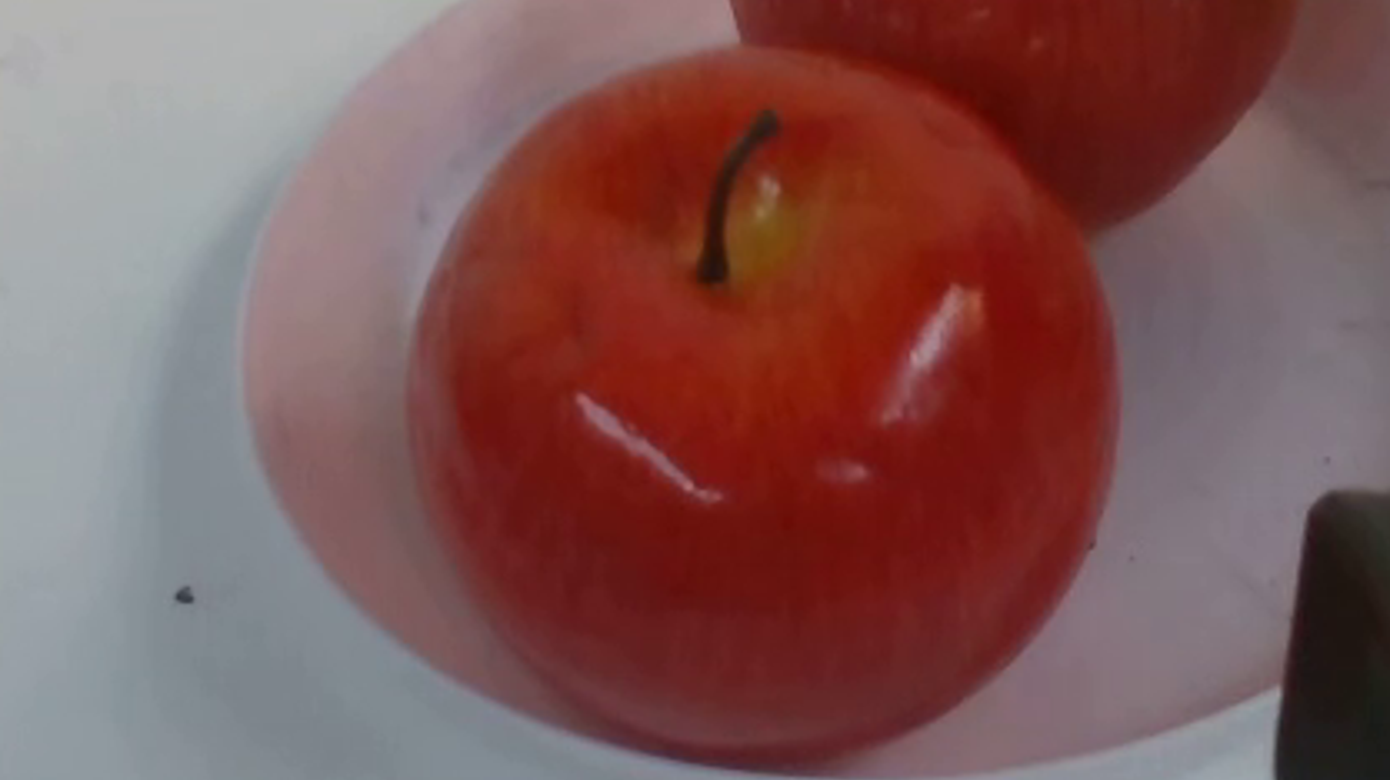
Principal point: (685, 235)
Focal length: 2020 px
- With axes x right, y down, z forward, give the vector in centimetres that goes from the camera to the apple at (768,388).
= (0.9, 1.6, 20.7)
